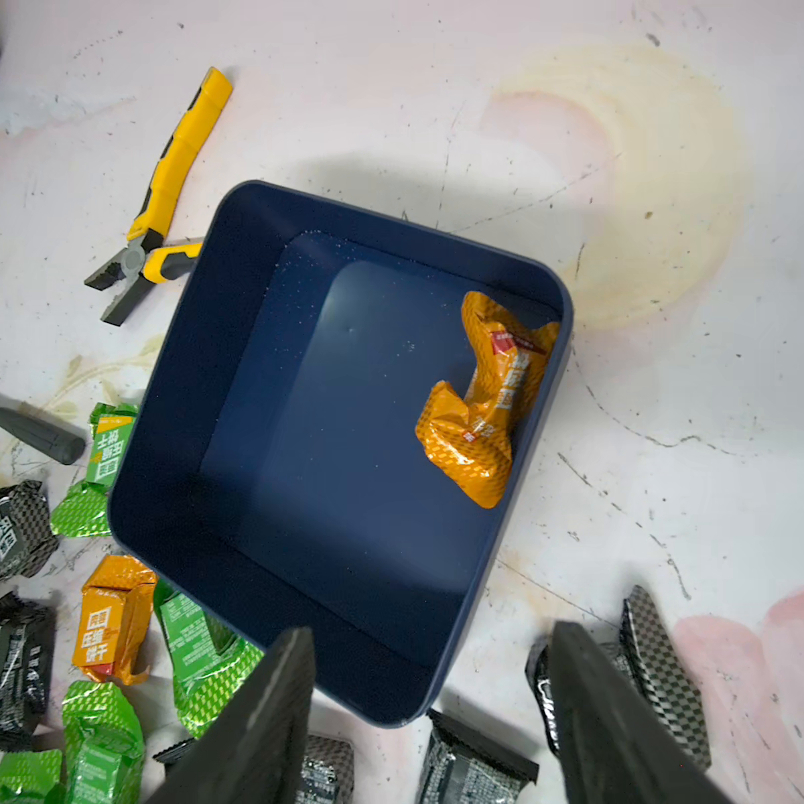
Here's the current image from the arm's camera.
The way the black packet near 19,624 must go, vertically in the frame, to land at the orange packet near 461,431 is up.
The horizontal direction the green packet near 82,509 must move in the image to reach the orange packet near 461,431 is right.
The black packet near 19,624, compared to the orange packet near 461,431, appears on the left side in the image.
